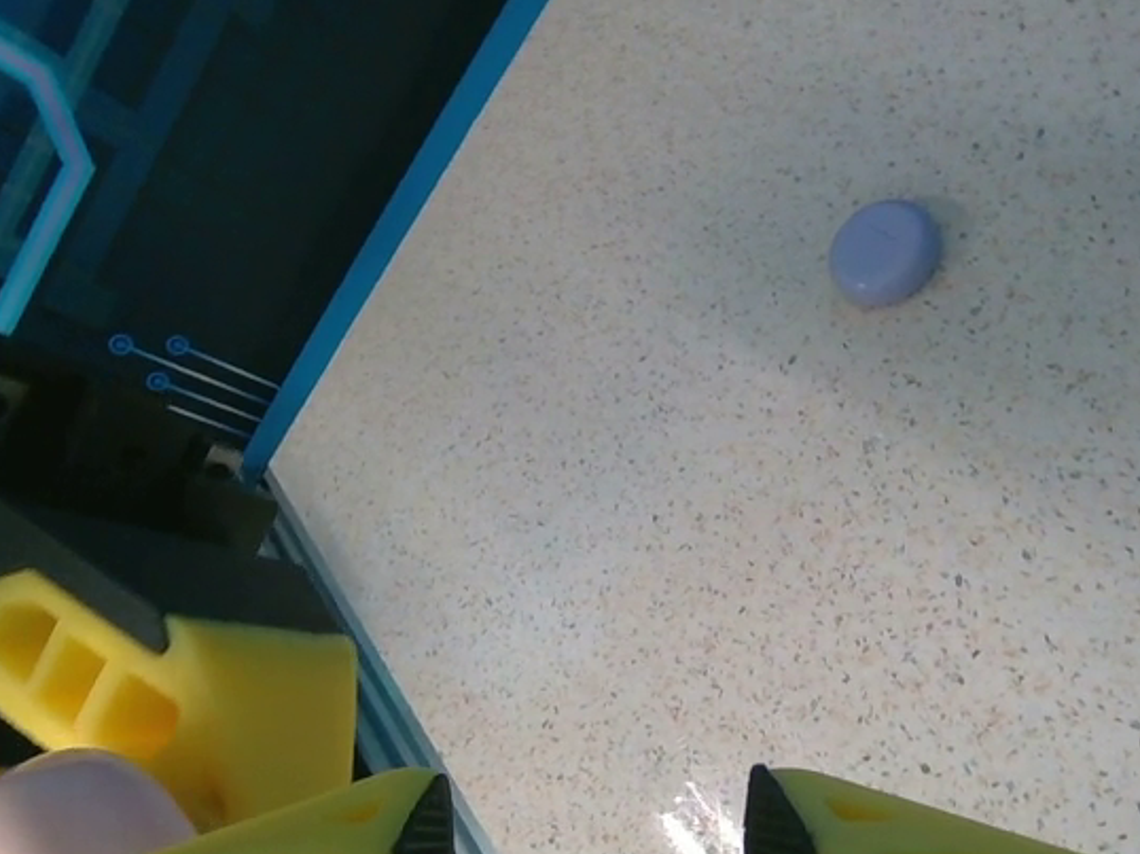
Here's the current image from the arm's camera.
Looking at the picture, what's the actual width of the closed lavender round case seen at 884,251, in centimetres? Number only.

5.0

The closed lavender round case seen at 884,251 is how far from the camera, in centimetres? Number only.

37.0

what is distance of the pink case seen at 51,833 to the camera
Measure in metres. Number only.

0.086

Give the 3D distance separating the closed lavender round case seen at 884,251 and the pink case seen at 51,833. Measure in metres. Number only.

0.372

